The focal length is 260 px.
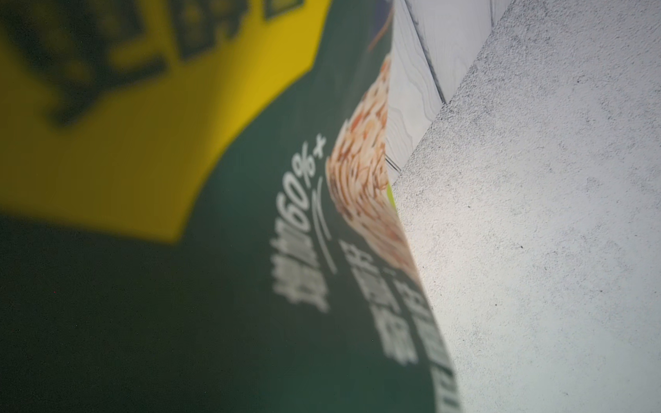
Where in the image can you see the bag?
(161, 291)

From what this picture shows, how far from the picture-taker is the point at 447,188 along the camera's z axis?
47.0 centimetres

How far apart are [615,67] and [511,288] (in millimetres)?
347

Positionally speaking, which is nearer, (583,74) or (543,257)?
(583,74)

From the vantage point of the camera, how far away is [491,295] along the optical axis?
0.48 metres

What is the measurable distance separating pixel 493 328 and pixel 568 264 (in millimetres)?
161

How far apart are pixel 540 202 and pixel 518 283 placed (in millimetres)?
137

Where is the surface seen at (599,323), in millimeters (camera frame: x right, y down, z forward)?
(463, 188, 449)

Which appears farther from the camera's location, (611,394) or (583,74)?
(611,394)

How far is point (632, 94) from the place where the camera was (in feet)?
1.27

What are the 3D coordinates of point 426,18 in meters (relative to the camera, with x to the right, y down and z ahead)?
(0.136, -0.249, 0.381)

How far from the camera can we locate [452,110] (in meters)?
0.45

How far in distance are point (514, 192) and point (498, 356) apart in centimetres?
28.6

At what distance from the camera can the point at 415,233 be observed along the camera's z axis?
49.1cm

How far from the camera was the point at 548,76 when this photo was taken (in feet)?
1.35

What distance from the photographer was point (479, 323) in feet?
1.60

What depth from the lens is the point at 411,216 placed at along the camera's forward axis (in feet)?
1.60
